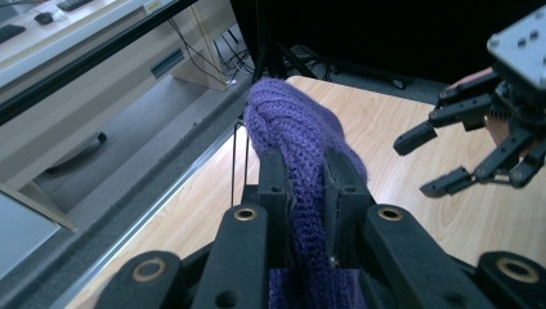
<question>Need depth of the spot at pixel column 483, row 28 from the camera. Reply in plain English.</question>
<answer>Approximately 3.7 ft.</answer>
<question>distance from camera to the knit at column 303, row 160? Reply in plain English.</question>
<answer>Approximately 0.3 ft.</answer>
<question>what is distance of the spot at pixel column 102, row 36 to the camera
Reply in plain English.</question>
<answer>It's roughly 3.8 ft from the lens.</answer>
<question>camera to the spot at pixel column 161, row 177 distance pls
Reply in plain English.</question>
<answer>Its depth is about 4.8 ft.</answer>
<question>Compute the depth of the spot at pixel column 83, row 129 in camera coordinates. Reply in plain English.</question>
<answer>Depth: 4.1 ft.</answer>
